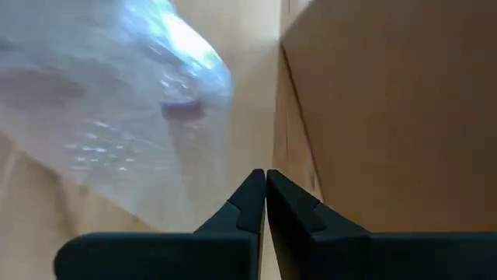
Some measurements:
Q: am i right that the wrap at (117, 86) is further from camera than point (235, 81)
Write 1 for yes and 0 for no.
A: 0
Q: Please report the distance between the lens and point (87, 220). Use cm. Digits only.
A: 15.2
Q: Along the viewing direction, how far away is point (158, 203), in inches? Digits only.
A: 6.7
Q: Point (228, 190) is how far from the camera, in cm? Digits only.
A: 19.1
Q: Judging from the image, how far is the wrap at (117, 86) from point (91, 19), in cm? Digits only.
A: 5.1
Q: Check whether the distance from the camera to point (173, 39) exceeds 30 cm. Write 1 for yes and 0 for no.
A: 0
